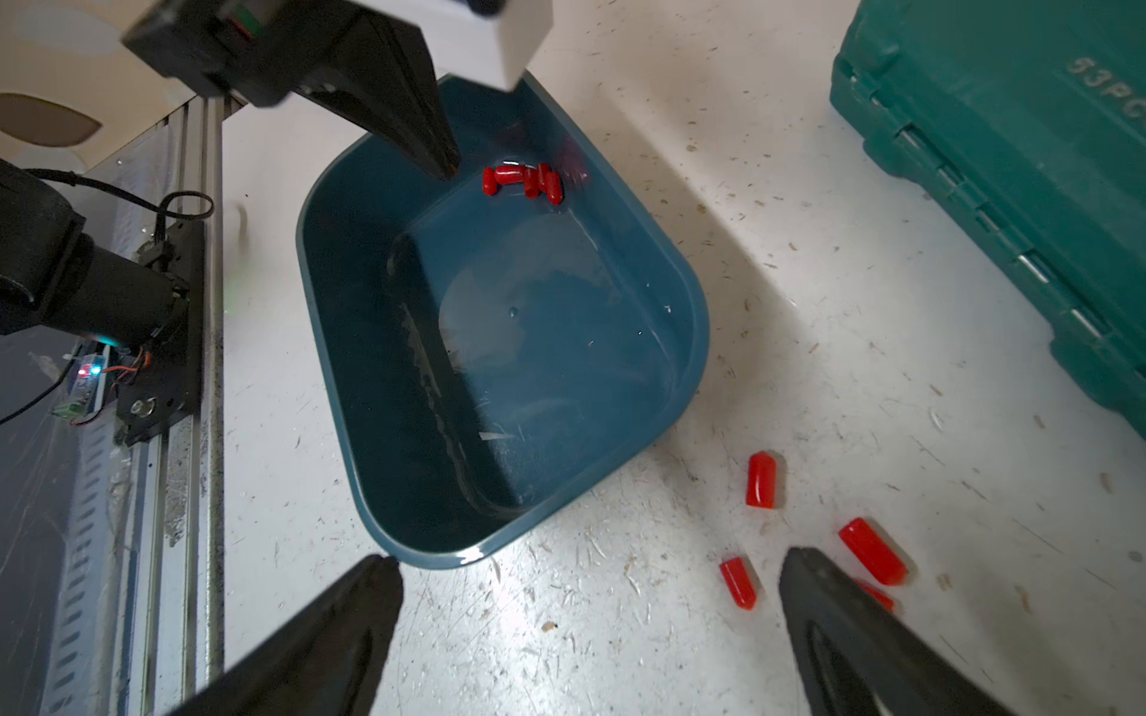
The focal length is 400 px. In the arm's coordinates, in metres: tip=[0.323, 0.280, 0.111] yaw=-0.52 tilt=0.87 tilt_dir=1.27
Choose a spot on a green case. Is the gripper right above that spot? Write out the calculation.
Green case: pixel (1004, 185)
Where the gripper would land: (638, 552)
Error right in the image ≈ 0.161 m
Error up in the image ≈ 0.132 m
Image right, in the arm's axes = (cos(yaw), sin(yaw)) = (cos(-0.52), sin(-0.52)) = (0.868, -0.497)
Image up, in the arm's axes = (-sin(yaw), cos(yaw)) = (0.497, 0.868)
Move = error right · image right + error up · image up = 0.161 · (0.868, -0.497) + 0.132 · (0.497, 0.868) = (0.205, 0.035) m
Target = tip + move = (0.323, 0.280) + (0.205, 0.035) = (0.528, 0.315) m
Distance to move = √(0.205² + 0.035²) = 0.208 m
Lined up (within 0.02 m)? 0.208 ≥ 0.02, so no
